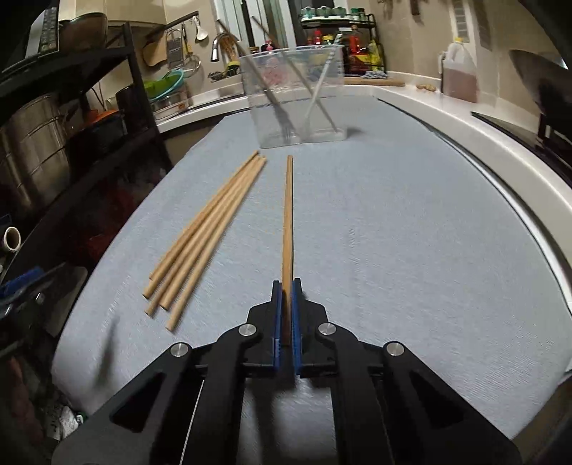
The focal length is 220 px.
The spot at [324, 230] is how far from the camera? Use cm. 16.8 cm.
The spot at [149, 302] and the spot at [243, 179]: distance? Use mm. 172 mm.
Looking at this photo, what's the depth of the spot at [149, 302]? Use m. 0.138 m.
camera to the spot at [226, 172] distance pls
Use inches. 11.1 in.
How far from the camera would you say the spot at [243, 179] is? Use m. 0.252 m.
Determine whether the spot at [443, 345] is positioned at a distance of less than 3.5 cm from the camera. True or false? False.
